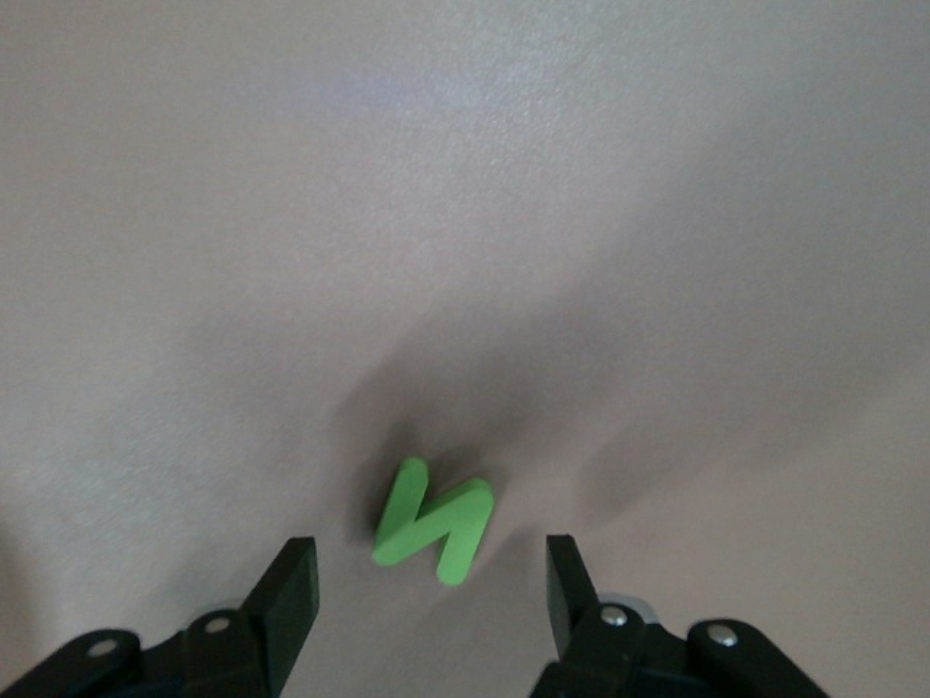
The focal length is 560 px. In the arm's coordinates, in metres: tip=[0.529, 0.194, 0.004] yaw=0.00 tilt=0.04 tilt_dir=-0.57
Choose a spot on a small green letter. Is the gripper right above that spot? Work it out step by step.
Small green letter: pixel (457, 516)
Going straight down, the gripper lands at: (430, 550)
Gap right in the image ≈ 0.008 m
Gap up in the image ≈ 0.010 m
Image right, in the arm's axes = (cos(yaw), sin(yaw)) = (cos(0.00), sin(0.00)) = (1.000, 0.000)
Image up, in the arm's axes = (-sin(yaw), cos(yaw)) = (0.000, 1.000)
Move = gap right × image right + gap up × image up = 0.008 × (1.000, 0.000) + 0.010 × (0.000, 1.000) = (0.008, 0.010) m
New position = tip + move = (0.529, 0.194) + (0.008, 0.010) = (0.537, 0.204) m
Length of the move = √(0.008² + 0.010²) = 0.013 m
Lined up (within 0.02 m)? 0.013 < 0.02, so yes
